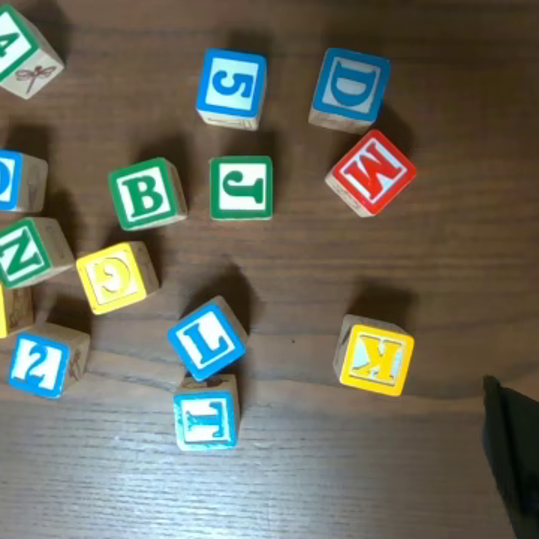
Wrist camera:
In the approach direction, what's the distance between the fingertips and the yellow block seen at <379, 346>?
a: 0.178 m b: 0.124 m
b
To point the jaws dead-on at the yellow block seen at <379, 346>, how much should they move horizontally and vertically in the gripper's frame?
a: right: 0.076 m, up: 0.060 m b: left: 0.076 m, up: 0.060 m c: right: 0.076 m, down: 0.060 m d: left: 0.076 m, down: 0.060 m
c
